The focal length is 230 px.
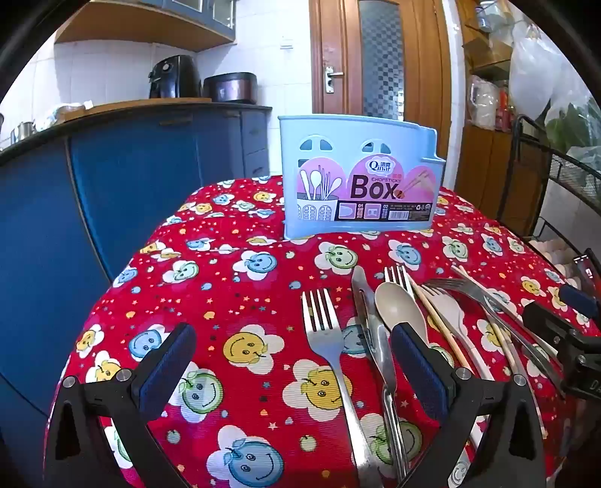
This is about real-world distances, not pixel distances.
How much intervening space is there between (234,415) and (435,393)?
99 mm

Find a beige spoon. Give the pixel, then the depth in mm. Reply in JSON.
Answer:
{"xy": [399, 304], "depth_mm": 157}

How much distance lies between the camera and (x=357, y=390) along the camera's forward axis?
0.114m

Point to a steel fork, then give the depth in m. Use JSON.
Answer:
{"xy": [330, 349], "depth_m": 0.140}

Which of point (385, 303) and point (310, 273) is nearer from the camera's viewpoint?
point (385, 303)

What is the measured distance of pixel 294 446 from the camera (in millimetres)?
87

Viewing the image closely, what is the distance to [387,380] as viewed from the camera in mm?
115

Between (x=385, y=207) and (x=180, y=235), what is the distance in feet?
0.855

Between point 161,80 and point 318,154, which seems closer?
point 318,154

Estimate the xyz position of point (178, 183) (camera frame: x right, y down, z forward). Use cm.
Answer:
(-37.1, -23.5, 64.1)

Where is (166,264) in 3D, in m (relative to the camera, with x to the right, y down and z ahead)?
(-0.135, 0.007, 0.216)

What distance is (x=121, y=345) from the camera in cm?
12.8

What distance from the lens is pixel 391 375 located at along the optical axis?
4.60 inches

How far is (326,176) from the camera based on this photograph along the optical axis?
0.732 ft

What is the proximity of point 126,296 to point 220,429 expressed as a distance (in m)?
0.154

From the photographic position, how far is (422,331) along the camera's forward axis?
135mm

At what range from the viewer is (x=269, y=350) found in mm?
139

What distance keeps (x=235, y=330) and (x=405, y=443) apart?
0.425 feet

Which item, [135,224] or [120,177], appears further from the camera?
[135,224]
